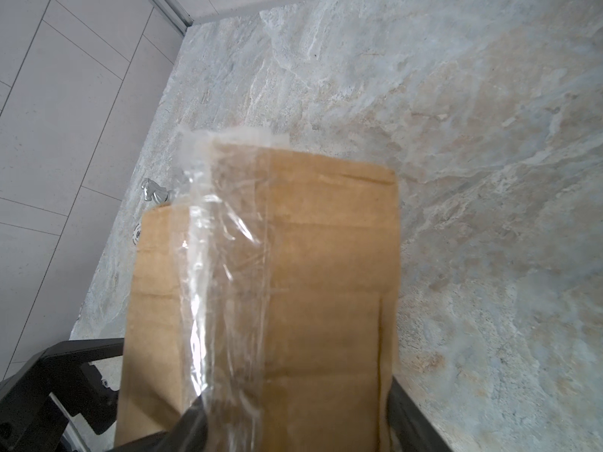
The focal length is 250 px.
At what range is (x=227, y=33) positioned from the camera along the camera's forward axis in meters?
0.473

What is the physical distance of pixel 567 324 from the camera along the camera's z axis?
0.184 metres

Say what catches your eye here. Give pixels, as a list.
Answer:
- clear tape [223, 274]

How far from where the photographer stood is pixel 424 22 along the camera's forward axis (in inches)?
11.89

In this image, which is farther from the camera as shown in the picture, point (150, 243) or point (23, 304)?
point (23, 304)

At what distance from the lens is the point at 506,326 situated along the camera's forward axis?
0.197 metres

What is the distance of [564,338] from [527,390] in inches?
1.73

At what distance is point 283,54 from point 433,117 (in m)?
0.243

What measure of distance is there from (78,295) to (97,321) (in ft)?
0.446

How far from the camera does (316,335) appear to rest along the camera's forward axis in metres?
0.073

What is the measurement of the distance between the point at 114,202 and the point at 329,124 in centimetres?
49.2

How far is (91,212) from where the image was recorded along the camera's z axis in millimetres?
512

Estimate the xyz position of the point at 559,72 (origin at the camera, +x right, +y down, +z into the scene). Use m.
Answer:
(0.220, -0.122, 0.231)

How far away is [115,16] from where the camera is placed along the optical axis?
19.35 inches

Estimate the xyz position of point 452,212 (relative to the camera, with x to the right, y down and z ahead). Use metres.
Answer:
(0.138, -0.010, 0.236)

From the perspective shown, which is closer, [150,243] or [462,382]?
[150,243]

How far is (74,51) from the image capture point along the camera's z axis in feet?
1.492

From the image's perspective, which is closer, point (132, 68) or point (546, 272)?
point (546, 272)
